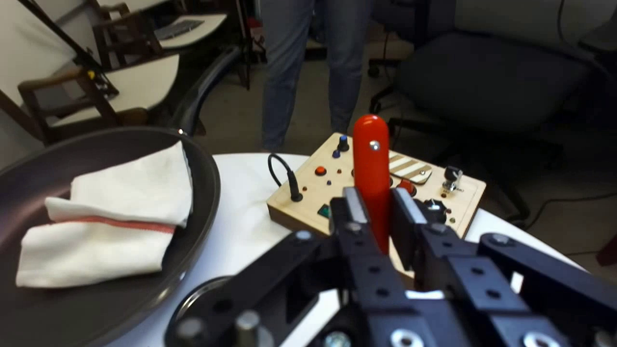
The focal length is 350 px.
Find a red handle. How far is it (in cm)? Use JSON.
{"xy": [371, 159], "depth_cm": 16.5}
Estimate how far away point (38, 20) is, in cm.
101.9
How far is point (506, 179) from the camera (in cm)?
120.6
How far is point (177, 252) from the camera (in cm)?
39.7
